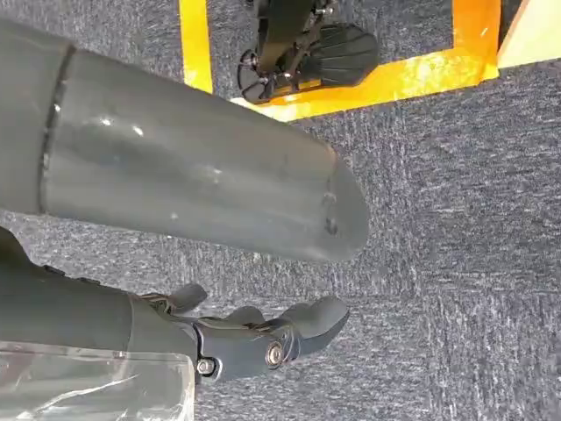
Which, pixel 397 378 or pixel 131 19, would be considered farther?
pixel 131 19

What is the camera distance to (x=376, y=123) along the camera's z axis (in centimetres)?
60.5

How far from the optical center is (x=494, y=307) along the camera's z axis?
0.56m

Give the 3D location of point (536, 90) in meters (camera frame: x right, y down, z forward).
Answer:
(0.341, -0.160, 0.535)

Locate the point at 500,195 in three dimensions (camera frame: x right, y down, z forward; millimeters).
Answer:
(304, -21, 550)

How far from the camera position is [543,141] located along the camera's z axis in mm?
534

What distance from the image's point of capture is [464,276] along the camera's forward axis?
1.858 ft

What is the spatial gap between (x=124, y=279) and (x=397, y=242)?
54.5 centimetres

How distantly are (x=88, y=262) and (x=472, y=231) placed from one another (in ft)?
2.43

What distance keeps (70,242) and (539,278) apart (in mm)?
870

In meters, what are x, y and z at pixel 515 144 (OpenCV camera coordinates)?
(0.319, -0.090, 0.544)

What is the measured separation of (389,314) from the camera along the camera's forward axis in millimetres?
601

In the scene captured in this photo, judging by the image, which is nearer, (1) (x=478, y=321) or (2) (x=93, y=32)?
(1) (x=478, y=321)

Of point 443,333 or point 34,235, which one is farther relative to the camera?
point 34,235

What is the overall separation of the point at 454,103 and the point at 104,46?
27.44 inches

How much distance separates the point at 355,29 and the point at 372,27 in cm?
2.8

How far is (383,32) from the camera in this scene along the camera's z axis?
1.961ft

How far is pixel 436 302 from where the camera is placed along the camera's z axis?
0.58 meters

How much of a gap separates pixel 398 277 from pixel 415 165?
0.17 meters

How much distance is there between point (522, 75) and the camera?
0.54 m

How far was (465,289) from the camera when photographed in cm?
56.6
